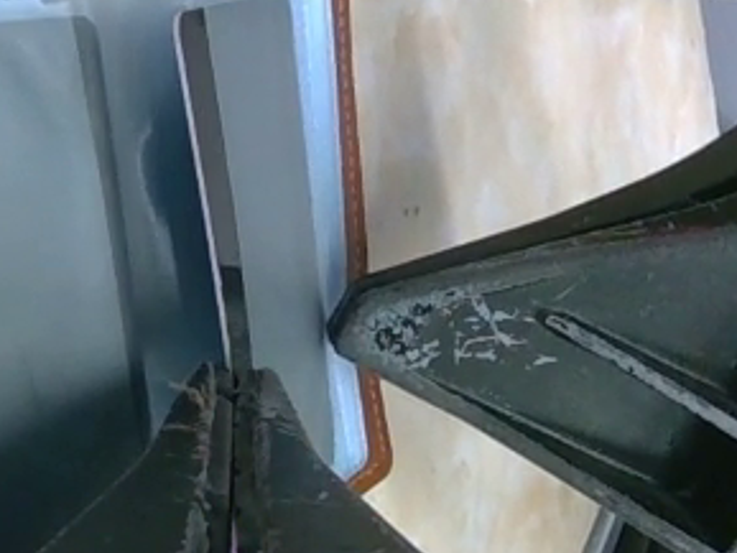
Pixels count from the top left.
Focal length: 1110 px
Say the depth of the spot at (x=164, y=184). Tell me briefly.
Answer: Depth: 153 millimetres.
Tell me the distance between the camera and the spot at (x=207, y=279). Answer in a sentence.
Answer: It's roughly 161 millimetres from the lens.
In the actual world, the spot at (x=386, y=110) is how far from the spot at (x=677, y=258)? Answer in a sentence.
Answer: My estimate is 76 millimetres.
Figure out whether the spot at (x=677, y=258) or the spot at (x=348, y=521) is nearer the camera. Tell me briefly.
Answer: the spot at (x=348, y=521)
